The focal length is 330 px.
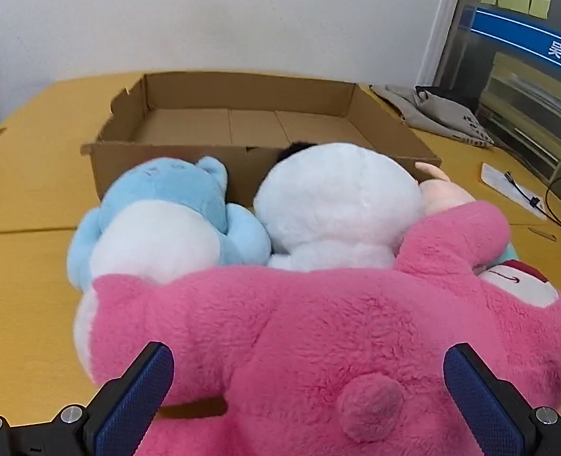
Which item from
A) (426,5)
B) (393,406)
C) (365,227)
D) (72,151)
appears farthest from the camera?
(426,5)

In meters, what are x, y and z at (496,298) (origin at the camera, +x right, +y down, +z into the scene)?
(0.136, 0.043, 0.168)

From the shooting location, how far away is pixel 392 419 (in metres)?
0.10

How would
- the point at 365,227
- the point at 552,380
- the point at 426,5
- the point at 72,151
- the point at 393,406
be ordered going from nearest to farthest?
the point at 393,406, the point at 552,380, the point at 365,227, the point at 72,151, the point at 426,5

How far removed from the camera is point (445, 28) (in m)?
0.91

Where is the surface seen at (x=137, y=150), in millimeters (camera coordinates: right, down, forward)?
(-146, -79, 302)

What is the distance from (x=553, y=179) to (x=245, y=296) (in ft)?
3.12

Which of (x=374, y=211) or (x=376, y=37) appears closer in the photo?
(x=374, y=211)

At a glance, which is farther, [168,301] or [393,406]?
[168,301]

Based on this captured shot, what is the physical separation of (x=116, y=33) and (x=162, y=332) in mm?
1082

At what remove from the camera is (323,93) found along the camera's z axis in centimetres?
61.9

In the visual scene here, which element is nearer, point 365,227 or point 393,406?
point 393,406

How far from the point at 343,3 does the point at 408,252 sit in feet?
3.41

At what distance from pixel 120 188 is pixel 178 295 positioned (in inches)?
5.58

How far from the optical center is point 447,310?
14.6 centimetres

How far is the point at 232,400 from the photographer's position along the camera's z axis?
13.7 cm

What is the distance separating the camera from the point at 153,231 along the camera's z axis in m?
0.21

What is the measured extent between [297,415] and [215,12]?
3.565 feet

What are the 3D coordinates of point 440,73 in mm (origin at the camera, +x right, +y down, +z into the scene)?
(571, -586, 995)

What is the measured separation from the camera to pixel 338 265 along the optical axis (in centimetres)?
24.2

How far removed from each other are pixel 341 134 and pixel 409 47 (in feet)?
2.47

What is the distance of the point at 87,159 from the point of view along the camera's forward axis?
448mm

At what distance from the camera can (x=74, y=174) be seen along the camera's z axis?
1.361 feet
